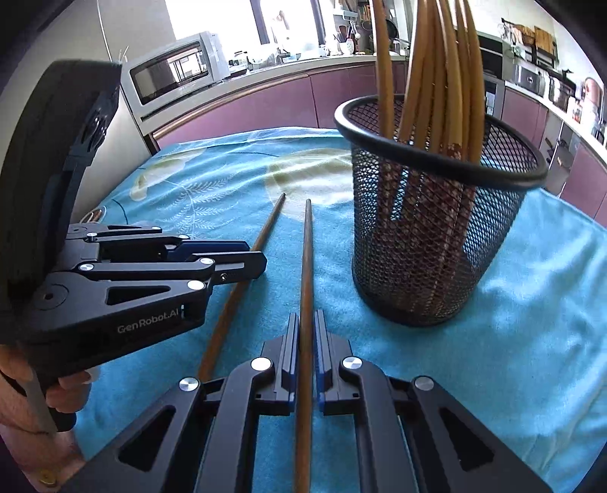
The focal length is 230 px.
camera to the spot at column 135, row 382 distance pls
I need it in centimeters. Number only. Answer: 11.7
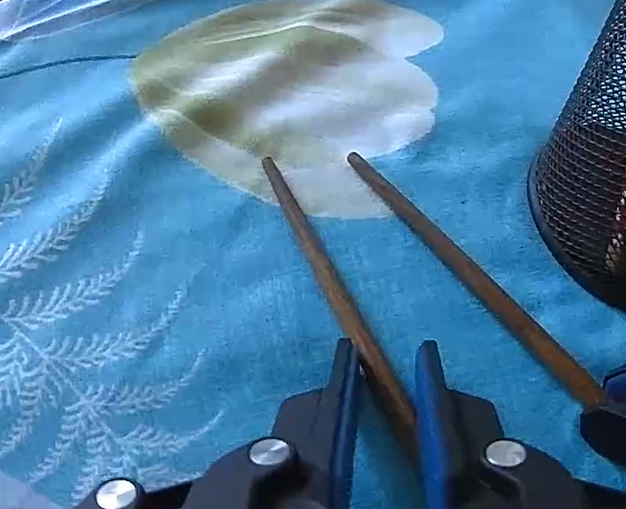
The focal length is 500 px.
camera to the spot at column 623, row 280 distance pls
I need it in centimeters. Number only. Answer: 13.2
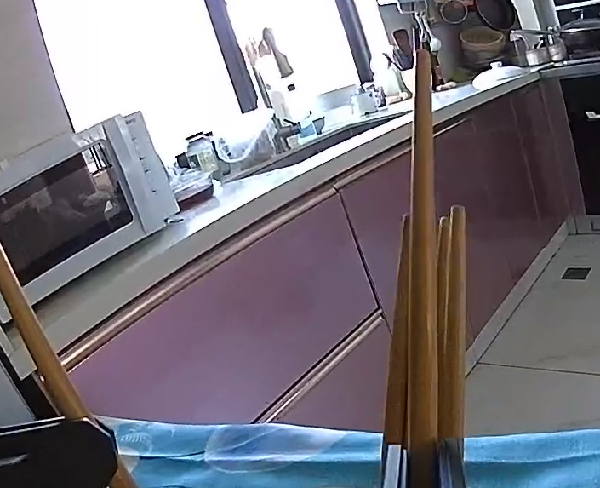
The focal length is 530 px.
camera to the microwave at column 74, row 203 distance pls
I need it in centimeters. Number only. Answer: 93.3
